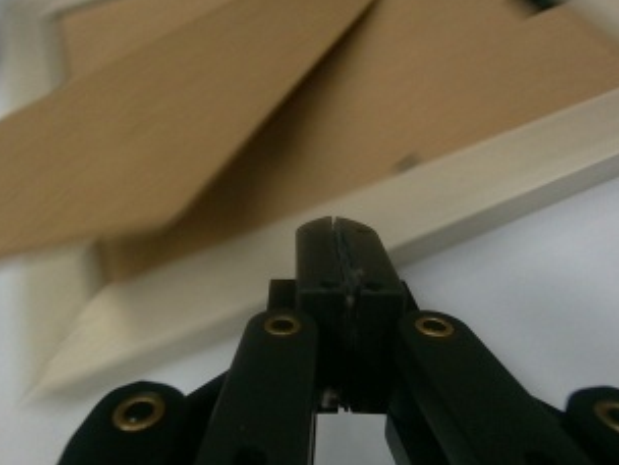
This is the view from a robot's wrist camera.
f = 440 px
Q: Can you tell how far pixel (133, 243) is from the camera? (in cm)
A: approximately 15.8 centimetres
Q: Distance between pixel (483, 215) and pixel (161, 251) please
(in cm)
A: approximately 11.4 centimetres
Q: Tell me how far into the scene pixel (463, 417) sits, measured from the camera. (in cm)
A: approximately 5.4 centimetres
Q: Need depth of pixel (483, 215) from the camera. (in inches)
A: approximately 6.2 inches
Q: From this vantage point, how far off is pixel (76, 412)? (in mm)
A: approximately 129 millimetres
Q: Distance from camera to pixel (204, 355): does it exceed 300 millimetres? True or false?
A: false
